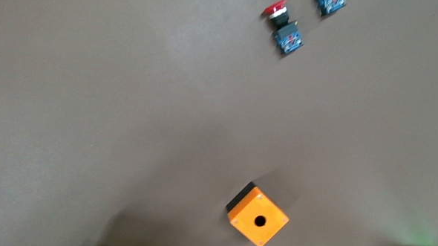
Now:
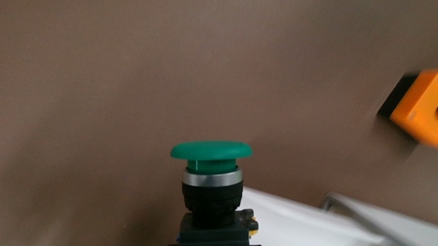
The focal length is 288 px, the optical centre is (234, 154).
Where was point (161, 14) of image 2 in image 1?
[55, 111]
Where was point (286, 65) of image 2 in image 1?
[153, 162]
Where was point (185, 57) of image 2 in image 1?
[71, 144]
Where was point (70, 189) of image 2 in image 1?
out of view
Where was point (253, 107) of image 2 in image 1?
[123, 188]
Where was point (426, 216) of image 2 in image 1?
out of view
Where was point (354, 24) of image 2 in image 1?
[213, 140]
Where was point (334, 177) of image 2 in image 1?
out of view
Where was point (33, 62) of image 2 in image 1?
out of view
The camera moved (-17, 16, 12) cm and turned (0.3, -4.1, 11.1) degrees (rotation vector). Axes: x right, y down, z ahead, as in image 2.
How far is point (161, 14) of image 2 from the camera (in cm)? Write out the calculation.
In image 1: (55, 111)
Lens distortion: small
Without the rotation = (55, 111) rotated by (-0.3, 4.1, -11.1) degrees = (78, 146)
Parallax in y = 146 - 14 = 132 px
Pixels from centre = 146 - 154 = -8 px
Depth = (focal length · move down - pixels from centre · move ahead) / parallax = (288 · 16 - (-8) · 12) / 132 = (4608 - (-96)) / 132 = 4704 / 132 = 35.6 cm
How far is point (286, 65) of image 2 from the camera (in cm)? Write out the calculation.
In image 1: (153, 162)
Lens distortion: small
Without the rotation = (153, 162) rotated by (-0.3, 4.1, -11.1) degrees = (178, 177)
Parallax in y = 177 - 65 = 112 px
Pixels from centre = 177 - 154 = 23 px
Depth = (focal length · move down - pixels from centre · move ahead) / parallax = (288 · 16 - 23 · 12) / 112 = (4608 - 276) / 112 = 4332 / 112 = 38.7 cm
